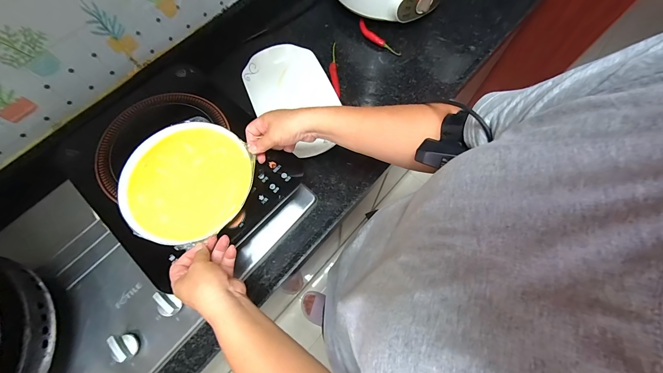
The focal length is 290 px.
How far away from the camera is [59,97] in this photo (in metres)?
0.552

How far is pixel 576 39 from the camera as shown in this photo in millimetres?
1074

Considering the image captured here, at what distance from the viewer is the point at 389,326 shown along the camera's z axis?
0.666 ft

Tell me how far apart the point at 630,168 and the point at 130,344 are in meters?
0.630

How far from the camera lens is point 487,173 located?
21.6 cm

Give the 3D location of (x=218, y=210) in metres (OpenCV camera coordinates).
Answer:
(-0.170, 0.037, 0.431)

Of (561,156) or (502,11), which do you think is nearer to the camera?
(561,156)

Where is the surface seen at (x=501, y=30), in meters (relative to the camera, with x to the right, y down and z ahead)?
(0.427, -0.392, 0.718)

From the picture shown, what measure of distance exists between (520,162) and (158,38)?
0.731 metres

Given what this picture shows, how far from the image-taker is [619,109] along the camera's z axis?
0.172m

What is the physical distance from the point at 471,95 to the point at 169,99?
1325 mm

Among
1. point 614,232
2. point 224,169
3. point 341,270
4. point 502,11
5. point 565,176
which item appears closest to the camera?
point 614,232

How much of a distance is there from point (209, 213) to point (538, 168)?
40.4cm

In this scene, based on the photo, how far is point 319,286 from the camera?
1227 millimetres

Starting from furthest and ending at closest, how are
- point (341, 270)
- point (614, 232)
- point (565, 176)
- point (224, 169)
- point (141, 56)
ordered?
point (141, 56) → point (224, 169) → point (341, 270) → point (565, 176) → point (614, 232)

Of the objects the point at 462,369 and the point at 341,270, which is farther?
the point at 341,270

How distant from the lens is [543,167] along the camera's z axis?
0.187 m

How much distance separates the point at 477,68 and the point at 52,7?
830 millimetres

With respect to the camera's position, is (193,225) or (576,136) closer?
(576,136)

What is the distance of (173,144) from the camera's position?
0.458 meters

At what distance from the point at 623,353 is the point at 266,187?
423 mm

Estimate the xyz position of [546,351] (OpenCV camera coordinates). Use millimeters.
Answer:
(106, 81, 141)

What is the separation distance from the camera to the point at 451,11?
2.452ft
